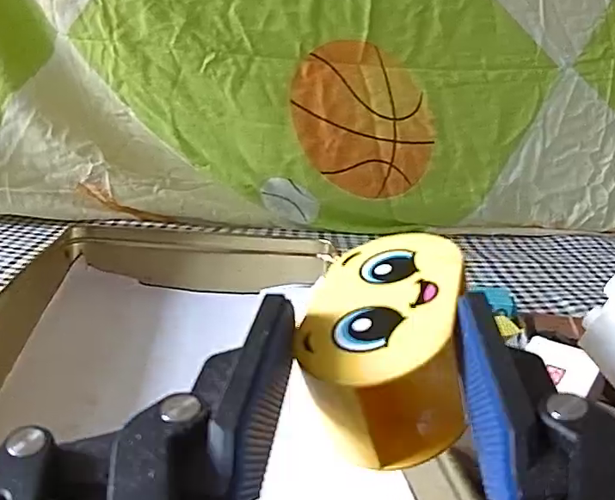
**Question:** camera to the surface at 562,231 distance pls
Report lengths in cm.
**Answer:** 59.0 cm

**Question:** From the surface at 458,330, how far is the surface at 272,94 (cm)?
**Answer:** 42.0 cm

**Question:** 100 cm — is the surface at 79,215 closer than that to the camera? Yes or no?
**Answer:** yes

